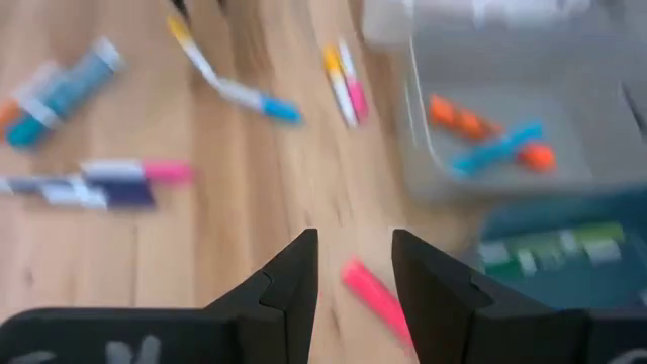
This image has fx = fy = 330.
Is the pink marker at (374, 293) sitting left or right of the fingertips? Reply in plain English. Right!
how much further does the gripper need to advance to be level with the pink marker at (374, 293)
Answer in centimeters. Reply in plain English. 10.0 centimetres more.
In the wrist camera image, does the gripper need to move up or down to point straight at the pink marker at (374, 293)? Reply in plain English. Down, toward the pink marker at (374, 293).
